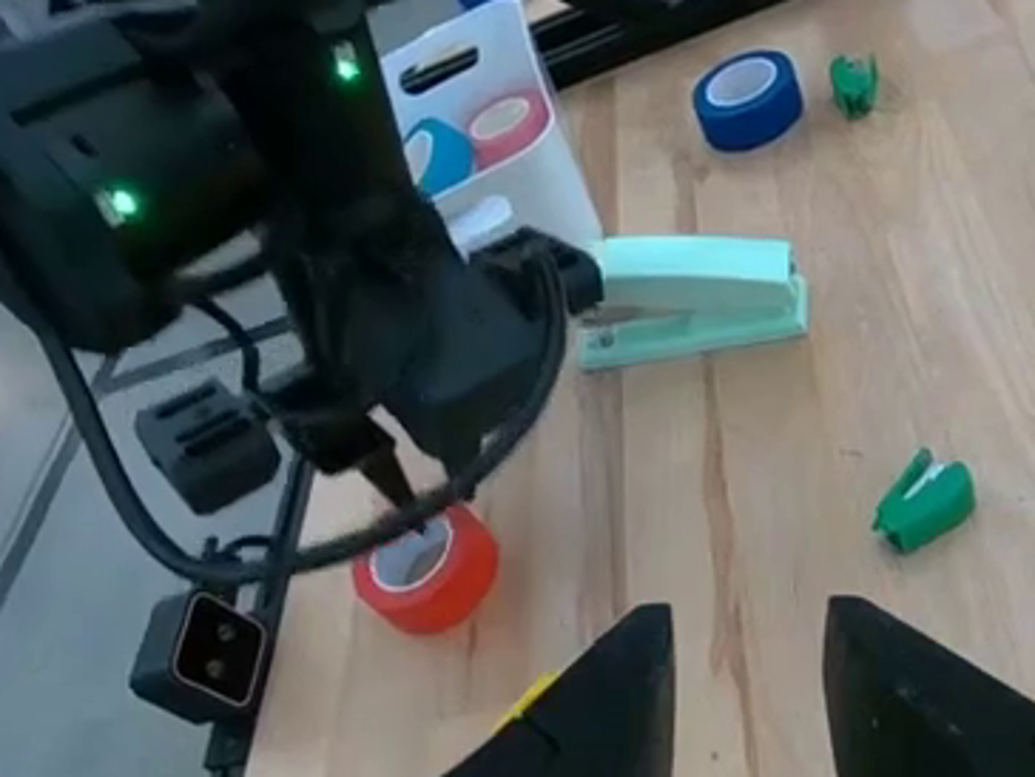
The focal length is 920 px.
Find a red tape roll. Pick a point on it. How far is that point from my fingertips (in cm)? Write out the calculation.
Where the fingertips would meet: pixel (745, 636), depth ≈ 10.9 cm
Red tape roll: pixel (427, 573), depth ≈ 40.0 cm
Forward = object depth - fingertip depth = 40.0 - 10.9 = 29.1 cm
Right of the fingertips ≈ -10.9 cm
Down from the fingertips ≈ 2.3 cm
Straight-line distance = sqrt(forward^2 + right^2 + down^2) = sqrt(29.1^2 + (-10.9)^2 + 2.3^2) = 31.2 cm
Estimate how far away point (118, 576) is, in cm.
197.7
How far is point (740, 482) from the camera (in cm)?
39.5
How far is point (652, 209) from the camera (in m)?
0.533
